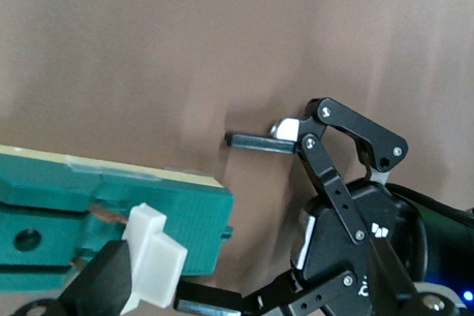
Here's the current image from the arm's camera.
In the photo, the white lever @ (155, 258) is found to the left of the gripper.
